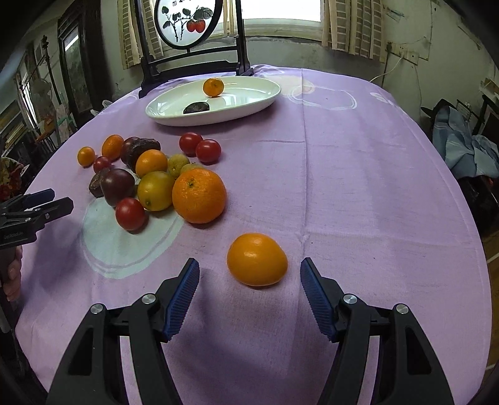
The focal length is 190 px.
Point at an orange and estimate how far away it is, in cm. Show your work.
Position in the image: (257, 262)
Edges: (226, 259), (287, 259)
Apparent size = 287 - 226 = 61 px
Actual size ≈ 3.8 cm
Distance = focal length × actual size / apparent size = 190 × 3.8 / 61 = 11.8 cm
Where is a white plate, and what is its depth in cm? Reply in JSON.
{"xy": [245, 96], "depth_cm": 33.5}
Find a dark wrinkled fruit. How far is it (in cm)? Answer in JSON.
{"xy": [200, 106], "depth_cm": 25.8}
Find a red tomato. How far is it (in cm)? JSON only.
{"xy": [130, 212], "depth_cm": 14.6}
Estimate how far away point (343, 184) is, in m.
0.176
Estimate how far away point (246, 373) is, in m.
0.087
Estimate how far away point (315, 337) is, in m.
0.098
